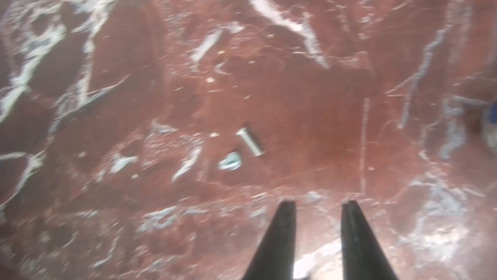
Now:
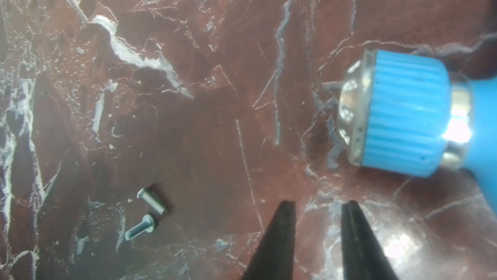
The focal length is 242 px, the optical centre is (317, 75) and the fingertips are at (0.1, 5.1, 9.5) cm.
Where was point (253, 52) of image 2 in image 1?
[400, 53]
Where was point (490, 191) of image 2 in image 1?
out of view
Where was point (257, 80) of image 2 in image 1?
[397, 75]
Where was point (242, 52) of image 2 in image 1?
[390, 50]
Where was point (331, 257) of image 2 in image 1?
[422, 226]
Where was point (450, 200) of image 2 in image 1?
out of view
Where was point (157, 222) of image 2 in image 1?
[243, 162]
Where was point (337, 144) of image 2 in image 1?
[453, 141]
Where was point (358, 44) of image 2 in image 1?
[490, 79]
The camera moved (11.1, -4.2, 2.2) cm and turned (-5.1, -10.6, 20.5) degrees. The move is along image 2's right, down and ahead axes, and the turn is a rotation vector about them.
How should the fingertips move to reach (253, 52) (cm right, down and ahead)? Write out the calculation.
Match in image 1: (400, 53)
Lens distortion: small
Corrected for the turn = (400, 53) rotated by (5.1, 10.6, -20.5) degrees = (436, -10)
Shift in x = 436 - 253 = 183 px
Pixels from centre = 436 - 317 = 119 px
Depth = (focal length * move right - pixels from centre * move ahead) / shift = (242 * 11.1 - 119 * 2.2) / 183 = (2686.2 - 261.8) / 183 = 2424.4 / 183 = 13.2 cm
Right of the camera = (x - centre x) * depth / focal length = (253 - 317) * 13.2 / 242 = -3.5 cm
Down from the camera = (y - centre y) * depth / focal length = (52 - 75) * 13.2 / 242 = -1.3 cm
From the fingertips = (right, down, depth) - fingertips = (-3.5, -1.3, 13.2) - (0.1, 5.1, 9.5) = (-3.6, -6.4, 3.7) cm
Between the fingers? no
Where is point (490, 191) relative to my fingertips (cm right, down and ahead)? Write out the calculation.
Match in image 1: out of view, so can't triangulate
Estimated depth: about 7.7 cm
Right of the camera: about 5.6 cm
Down from the camera: about 3.5 cm
From the fingertips = (right, down, depth) - fingertips = (5.6, 3.5, 7.7) - (0.1, 5.1, 9.5) = (5.5, -1.6, -1.8) cm
Between the fingers? no
